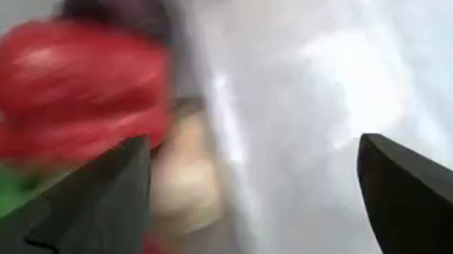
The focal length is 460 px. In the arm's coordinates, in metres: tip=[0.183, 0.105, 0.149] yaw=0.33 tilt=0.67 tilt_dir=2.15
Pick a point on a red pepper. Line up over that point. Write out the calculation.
Red pepper: at (75, 90)
Where the gripper would land: (291, 190)
Gap right in the picture ~ -0.083 m
Gap up in the picture ~ 0.037 m
Picture right, in the arm's axes = (cos(yaw), sin(yaw)) = (cos(0.33), sin(0.33)) = (0.946, 0.324)
Picture up, in the arm's axes = (-sin(yaw), cos(yaw)) = (-0.324, 0.946)
Move = gap right * picture right + gap up * picture up = -0.083 * (0.946, 0.324) + 0.037 * (-0.324, 0.946) = (-0.091, 0.008) m
New position = tip + move = (0.183, 0.105) + (-0.091, 0.008) = (0.092, 0.113) m
Length of the move = sqrt((-0.091)**2 + 0.008**2) = 0.091 m
Lined up to begin with (within 0.02 m)? 0.091 >= 0.02, so no
